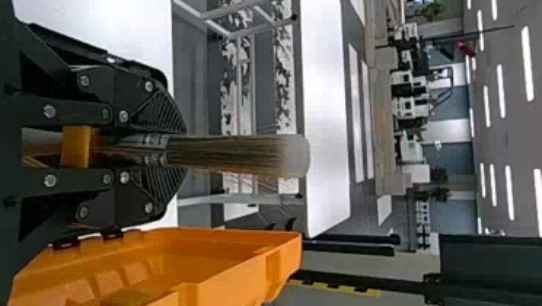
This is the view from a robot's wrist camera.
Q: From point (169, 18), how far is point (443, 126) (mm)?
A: Straight line: 12968 millimetres.
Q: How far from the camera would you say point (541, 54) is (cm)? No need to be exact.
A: Estimated at 444 centimetres.
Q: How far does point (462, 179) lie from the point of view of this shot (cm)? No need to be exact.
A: Depth: 1145 centimetres.
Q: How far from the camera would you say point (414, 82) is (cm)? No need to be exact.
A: Its depth is about 873 centimetres.
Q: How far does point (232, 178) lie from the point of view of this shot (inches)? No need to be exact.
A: 79 inches or so.
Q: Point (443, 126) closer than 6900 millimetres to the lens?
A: No
